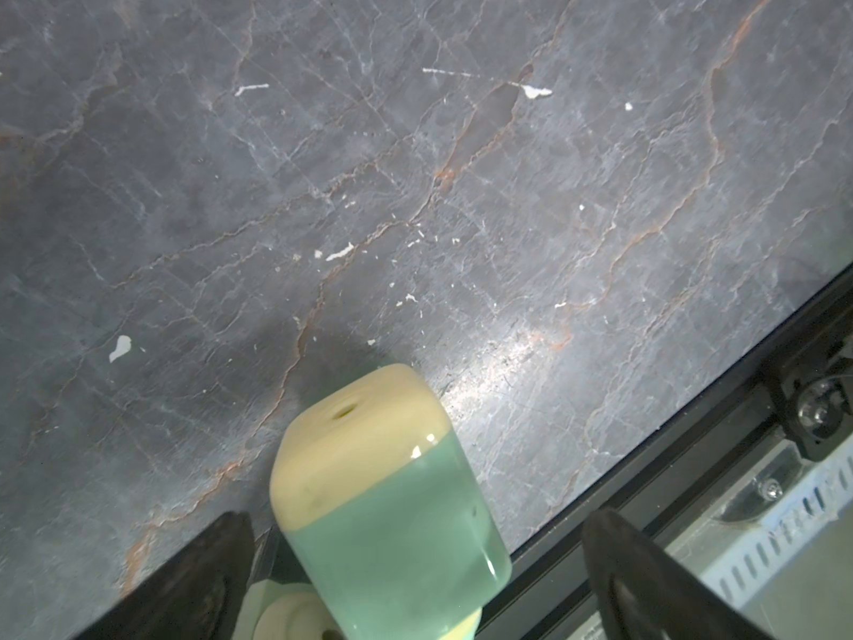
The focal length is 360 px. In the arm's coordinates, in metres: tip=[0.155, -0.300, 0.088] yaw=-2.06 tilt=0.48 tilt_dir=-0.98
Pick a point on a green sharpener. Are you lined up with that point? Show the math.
Green sharpener: pixel (384, 498)
Going straight down, the gripper lands at: (414, 521)
Error right in the image ~ -0.008 m
Error up in the image ~ 0.006 m
Image right, in the arm's axes = (cos(yaw), sin(yaw)) = (cos(-2.06), sin(-2.06)) = (-0.470, -0.883)
Image up, in the arm's axes = (-sin(yaw), cos(yaw)) = (0.883, -0.470)
Move = error right * image right + error up * image up = -0.008 * (-0.470, -0.883) + 0.006 * (0.883, -0.470) = (0.009, 0.004) m
New position = tip + move = (0.155, -0.300) + (0.009, 0.004) = (0.164, -0.296) m
Distance to move = sqrt(0.009**2 + 0.004**2) = 0.010 m
Lined up (within 0.02 m)? 0.010 < 0.02, so yes
